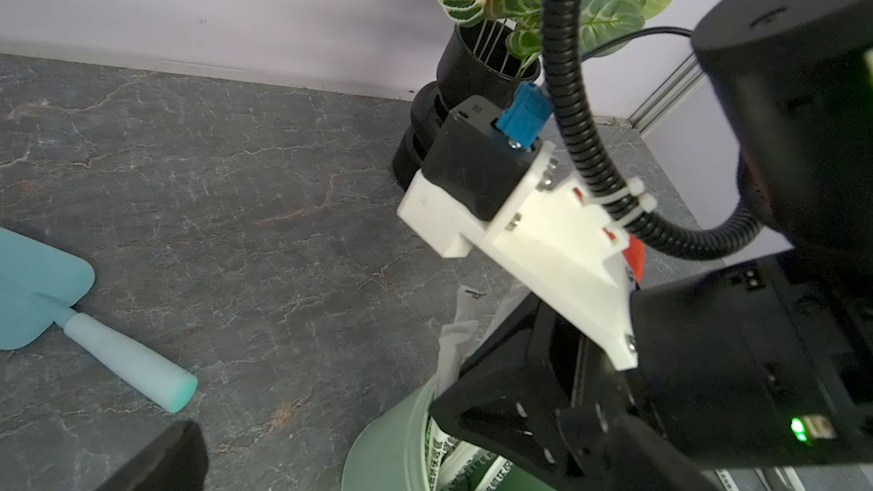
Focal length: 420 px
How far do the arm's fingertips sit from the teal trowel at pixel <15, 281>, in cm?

35.5 centimeters

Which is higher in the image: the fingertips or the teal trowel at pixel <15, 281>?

the teal trowel at pixel <15, 281>

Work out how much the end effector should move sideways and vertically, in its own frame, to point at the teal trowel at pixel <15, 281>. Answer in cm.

left by 28.3 centimeters, then down by 9.7 centimeters

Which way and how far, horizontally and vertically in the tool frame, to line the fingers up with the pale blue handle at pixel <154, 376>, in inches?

left by 6.5 inches, then down by 5.4 inches

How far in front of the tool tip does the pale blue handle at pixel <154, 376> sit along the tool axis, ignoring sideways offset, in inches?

5.7 inches

